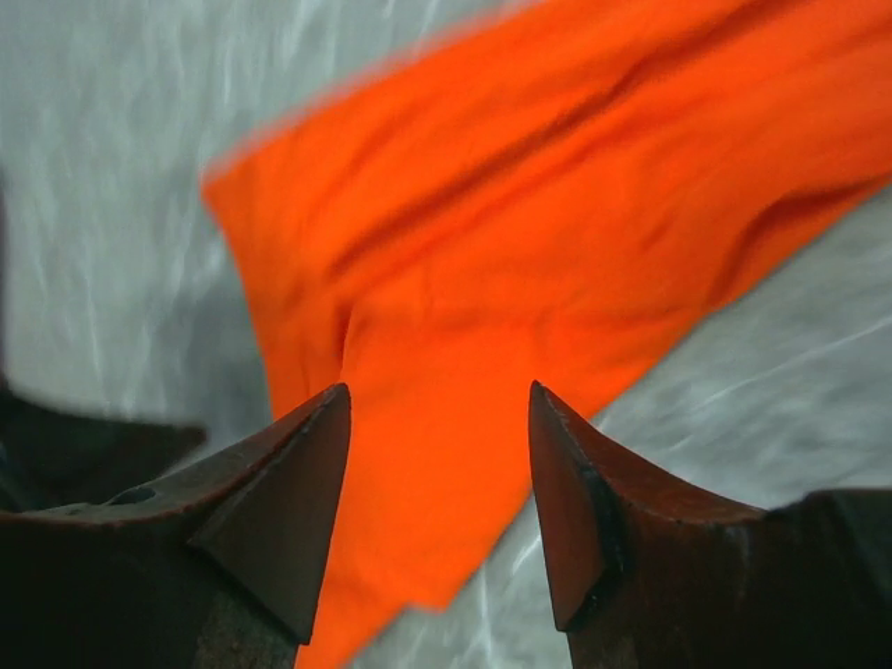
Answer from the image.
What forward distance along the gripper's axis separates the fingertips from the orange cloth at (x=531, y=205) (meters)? 0.141 m
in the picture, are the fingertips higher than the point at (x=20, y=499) yes
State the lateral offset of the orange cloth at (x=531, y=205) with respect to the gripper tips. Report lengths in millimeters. 41 mm to the right
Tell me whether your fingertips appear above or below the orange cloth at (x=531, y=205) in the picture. below
